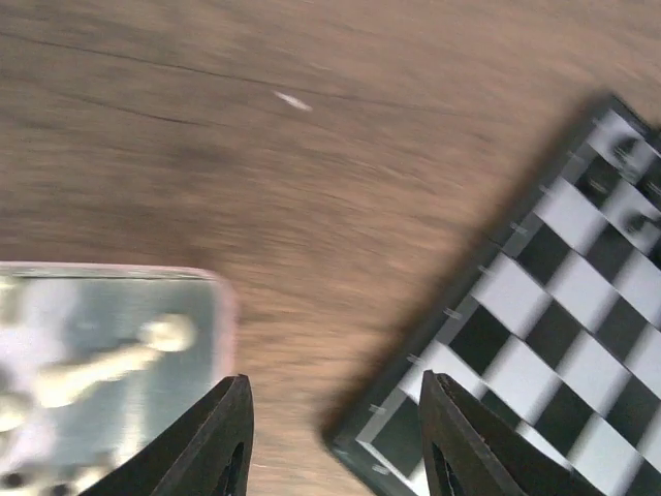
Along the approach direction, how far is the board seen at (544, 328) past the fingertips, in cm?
11.3 cm from the fingertips.
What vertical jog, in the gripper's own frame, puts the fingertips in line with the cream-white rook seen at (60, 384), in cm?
Shift 6.4 cm down.
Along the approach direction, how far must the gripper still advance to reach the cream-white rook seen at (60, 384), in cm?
I'd say 7.2 cm.
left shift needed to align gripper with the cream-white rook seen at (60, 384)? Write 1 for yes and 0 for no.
1
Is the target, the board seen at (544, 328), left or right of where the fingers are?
Hmm, right.
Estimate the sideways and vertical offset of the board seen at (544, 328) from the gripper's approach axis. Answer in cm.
It's 11.6 cm right and 6.1 cm down in the gripper's frame.
